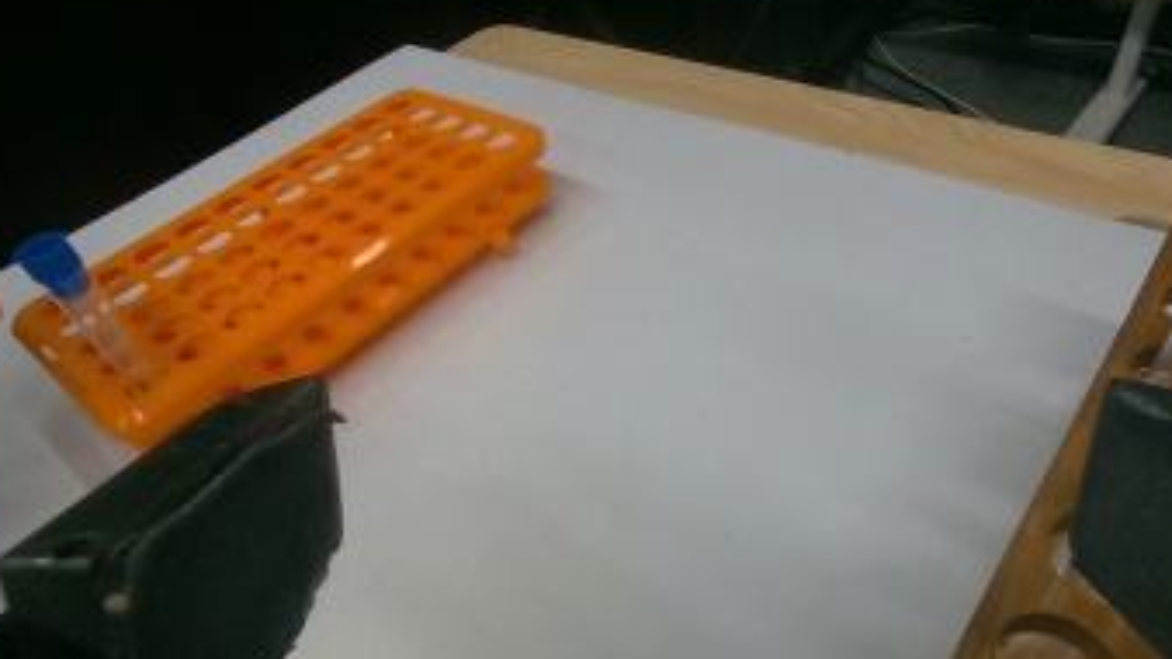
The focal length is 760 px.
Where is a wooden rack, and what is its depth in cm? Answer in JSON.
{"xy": [1087, 643], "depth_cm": 14.8}
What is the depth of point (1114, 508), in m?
0.080
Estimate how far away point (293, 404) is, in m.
0.077
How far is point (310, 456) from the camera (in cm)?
7.7
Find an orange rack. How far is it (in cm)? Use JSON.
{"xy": [310, 241], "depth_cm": 36.0}
